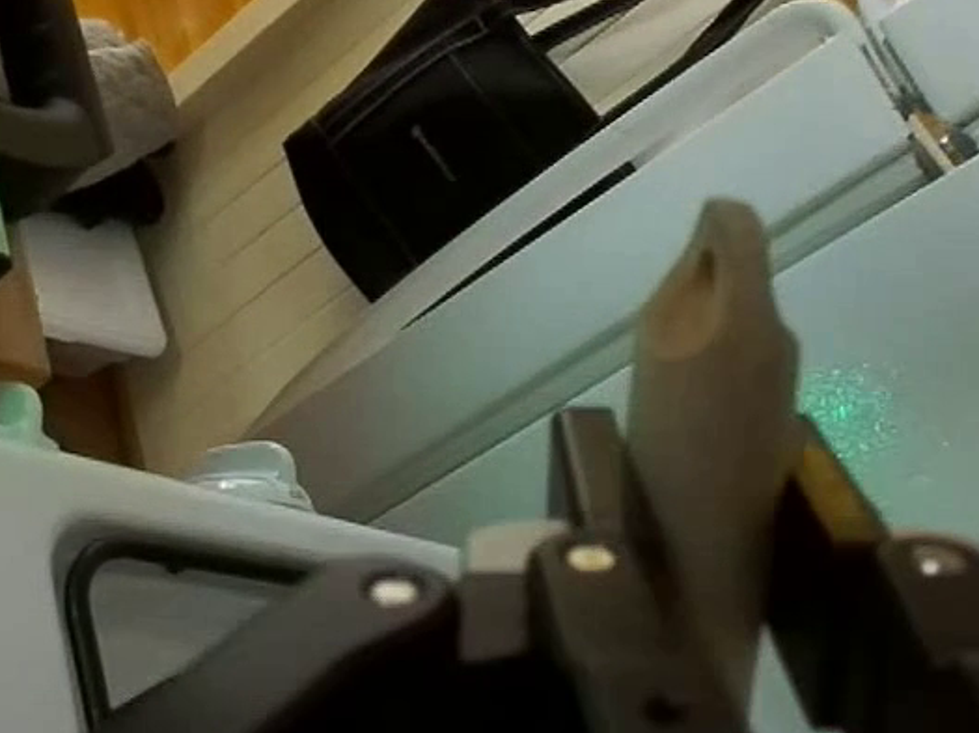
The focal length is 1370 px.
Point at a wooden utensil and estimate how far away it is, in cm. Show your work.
Position in the image: (709, 377)
Opposite edges: (629, 456), (795, 456)
Apparent size = 795 - 629 = 166 px
Actual size ~ 1.8 cm
Distance = focal length * actual size / apparent size = 1370 * 1.8 / 166 = 14.9 cm
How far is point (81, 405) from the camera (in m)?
1.855
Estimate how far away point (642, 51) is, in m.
1.549
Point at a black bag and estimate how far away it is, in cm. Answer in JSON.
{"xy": [435, 131], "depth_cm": 158.3}
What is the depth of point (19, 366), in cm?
47.2
